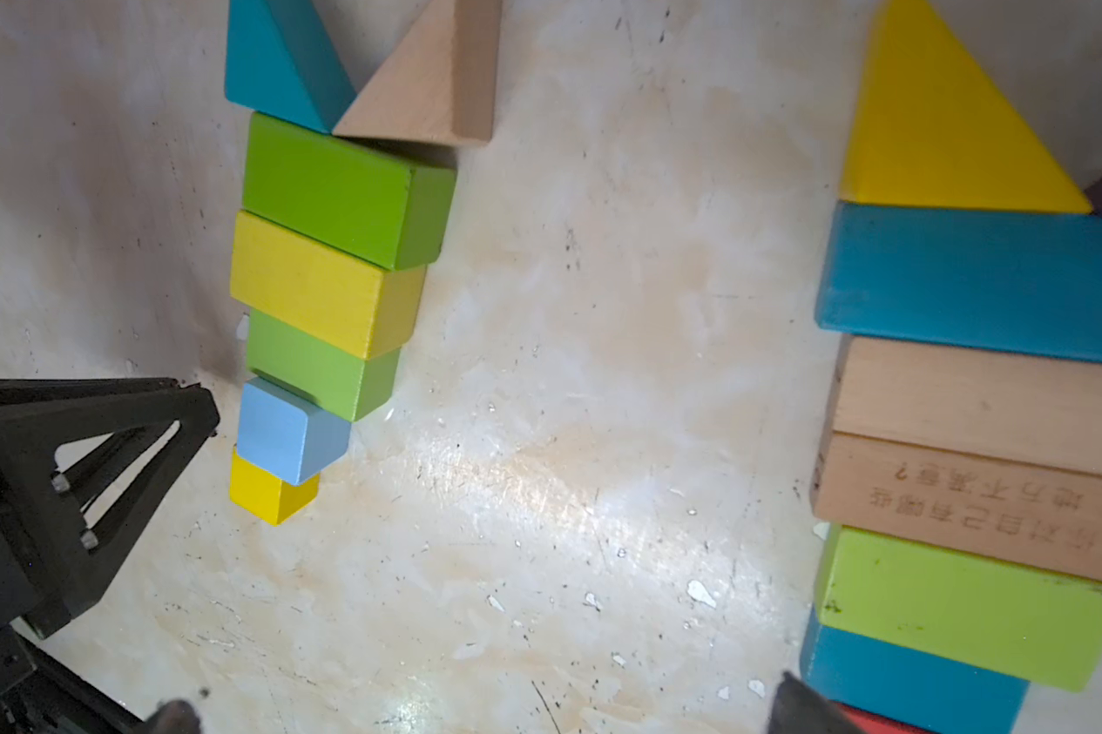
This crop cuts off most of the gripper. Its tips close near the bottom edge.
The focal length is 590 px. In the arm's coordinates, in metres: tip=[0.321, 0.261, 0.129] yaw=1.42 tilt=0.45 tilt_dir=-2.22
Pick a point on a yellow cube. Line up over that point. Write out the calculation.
Yellow cube: pixel (272, 498)
Spot straight below the gripper: (628, 475)
Offset right in the picture ~ -0.131 m
Offset up in the picture ~ -0.020 m
Picture right, in the arm's axes = (cos(yaw), sin(yaw)) = (cos(1.42), sin(1.42)) = (0.150, 0.989)
Picture up, in the arm's axes = (-sin(yaw), cos(yaw)) = (-0.989, 0.150)
Move = offset right * picture right + offset up * picture up = -0.131 * (0.150, 0.989) + (-0.020) * (-0.989, 0.150) = (0.000, -0.133) m
Target = tip + move = (0.321, 0.261) + (0.000, -0.133) = (0.321, 0.128) m
Length of the move = sqrt(0.000**2 + (-0.133)**2) = 0.133 m
Lined up to begin with (within 0.02 m)? 0.133 >= 0.02, so no
